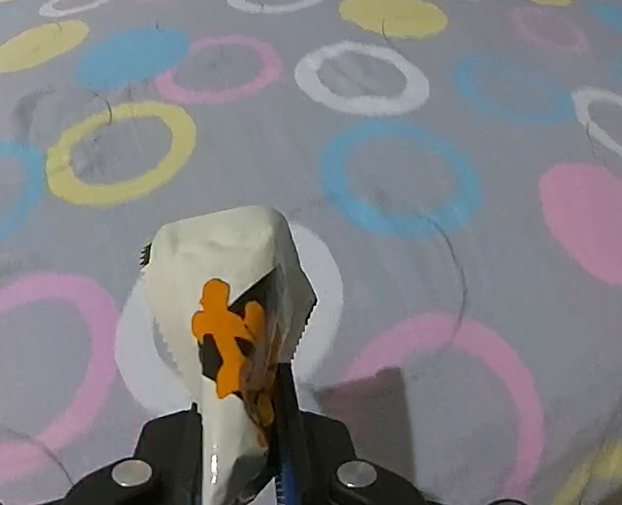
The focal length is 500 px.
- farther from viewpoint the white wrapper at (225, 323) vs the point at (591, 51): The point at (591, 51)
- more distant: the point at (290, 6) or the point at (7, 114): The point at (290, 6)
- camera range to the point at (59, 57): 38.9cm
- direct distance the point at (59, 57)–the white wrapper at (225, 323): 41.2cm
